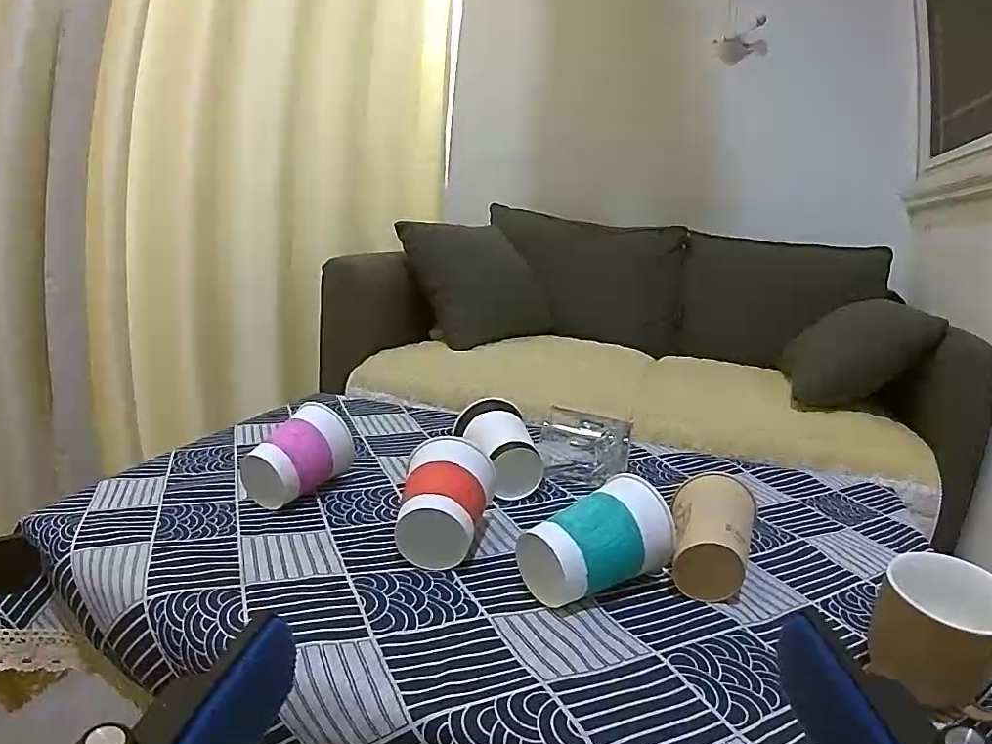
**Question:** I want to know how far the brown cup @ (714, 506) is from the camera. A rough figure will do.
**Answer:** Roughly 416 millimetres

**Question:** With the gripper opened to 30 millimetres, will the teal-banded cup @ (612, 538) fit between the fingers? True or false?
**Answer:** False

**Question:** Report the point-to-point distance between the teal-banded cup @ (612, 538) and the brown cup @ (714, 506). A rough figure will do.
**Answer:** Roughly 89 millimetres

**Question:** Determine the length of the teal-banded cup @ (612, 538). A rough figure will do.
**Answer:** Roughly 109 millimetres

